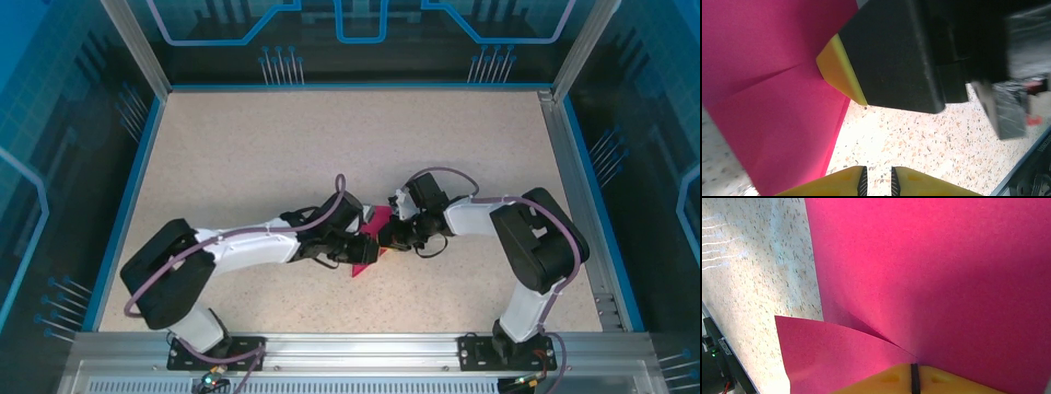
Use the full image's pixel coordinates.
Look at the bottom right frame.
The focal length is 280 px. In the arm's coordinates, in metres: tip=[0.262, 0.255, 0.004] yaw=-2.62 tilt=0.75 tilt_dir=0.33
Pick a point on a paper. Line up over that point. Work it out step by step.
Paper: at (954, 210)
Going straight down, the gripper lands at: (918, 376)
Gap right in the picture ≈ 0.013 m
Gap up in the picture ≈ 0.056 m
Picture right, in the arm's axes = (cos(yaw), sin(yaw)) = (cos(-2.62), sin(-2.62)) = (-0.867, -0.498)
Picture up, in the arm's axes = (-sin(yaw), cos(yaw)) = (0.498, -0.867)
Move = gap right × picture right + gap up × picture up = 0.013 × (-0.867, -0.498) + 0.056 × (0.498, -0.867) = (0.017, -0.055) m
Goal = tip + move = (0.262, 0.255) + (0.017, -0.055) = (0.279, 0.200) m
Length of the move = √(0.017² + (-0.055)²) = 0.058 m
Lined up before the move (within 0.02 m)? 0.058 ≥ 0.02, so no
